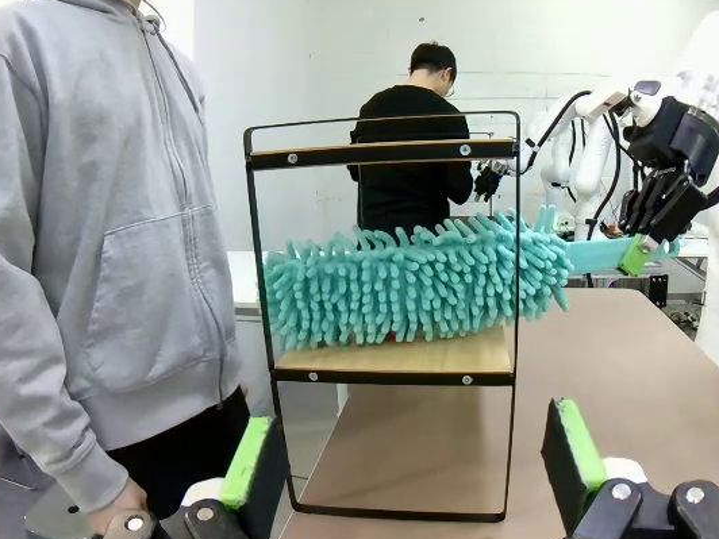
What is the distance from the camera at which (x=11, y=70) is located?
0.360 meters

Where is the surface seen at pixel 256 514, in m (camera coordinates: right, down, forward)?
(-0.025, 0.059, 0.106)

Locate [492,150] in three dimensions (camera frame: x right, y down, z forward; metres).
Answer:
(0.093, -0.083, 0.328)

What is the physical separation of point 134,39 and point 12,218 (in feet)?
0.990

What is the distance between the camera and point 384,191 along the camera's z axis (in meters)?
1.737

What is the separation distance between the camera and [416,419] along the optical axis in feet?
1.984

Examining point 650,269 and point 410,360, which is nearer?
point 410,360

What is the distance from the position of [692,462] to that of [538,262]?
0.316 meters

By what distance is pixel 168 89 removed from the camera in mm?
593

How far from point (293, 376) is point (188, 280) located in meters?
0.260

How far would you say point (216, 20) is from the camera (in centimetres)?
204.2

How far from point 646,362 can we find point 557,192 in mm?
2255

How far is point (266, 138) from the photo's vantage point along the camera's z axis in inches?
101.92

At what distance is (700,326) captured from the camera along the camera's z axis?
91.5 cm

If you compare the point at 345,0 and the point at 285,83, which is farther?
the point at 345,0

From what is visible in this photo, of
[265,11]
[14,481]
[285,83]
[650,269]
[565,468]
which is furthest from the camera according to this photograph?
[285,83]

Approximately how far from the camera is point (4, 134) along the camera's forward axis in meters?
0.353

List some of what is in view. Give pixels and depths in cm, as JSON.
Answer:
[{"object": "grey hoodie", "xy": [92, 214], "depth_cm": 45.9}, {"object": "shelf", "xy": [388, 362], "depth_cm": 40.0}, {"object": "teal fluffy duster", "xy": [408, 281], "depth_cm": 41.9}]
